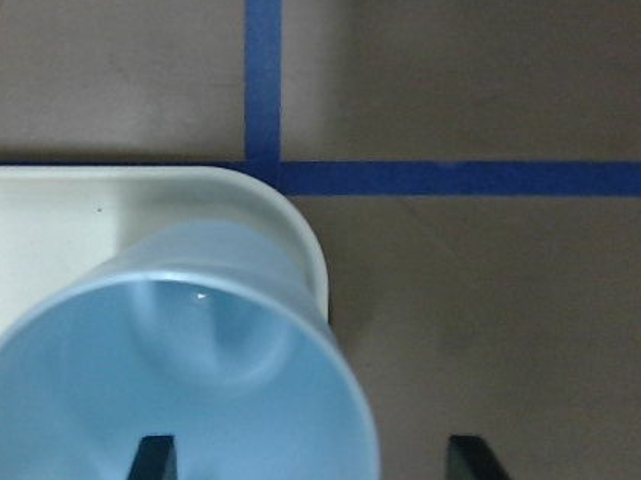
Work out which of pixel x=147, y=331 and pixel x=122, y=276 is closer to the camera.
Pixel x=122, y=276
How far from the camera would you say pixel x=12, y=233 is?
19.9 cm
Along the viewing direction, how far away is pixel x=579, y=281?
21.4 cm
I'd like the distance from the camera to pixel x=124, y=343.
19.9 cm
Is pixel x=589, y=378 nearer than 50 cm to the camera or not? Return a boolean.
True
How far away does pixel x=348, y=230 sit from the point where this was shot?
20.7 cm
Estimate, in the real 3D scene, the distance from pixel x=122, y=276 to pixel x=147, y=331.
9.7 cm
